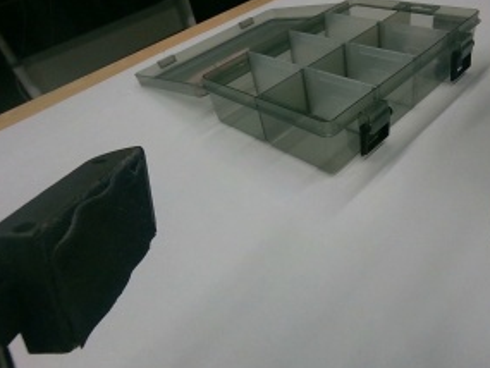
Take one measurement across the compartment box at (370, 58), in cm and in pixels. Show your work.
True span ~ 22.0 cm
Edge pixels: (230, 124), (474, 10)
Apparent span = sqrt((474 - 230)**2 + (124 - 10)**2) = 269 px
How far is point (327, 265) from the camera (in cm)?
18.7
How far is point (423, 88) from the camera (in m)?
0.286
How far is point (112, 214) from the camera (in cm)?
7.7
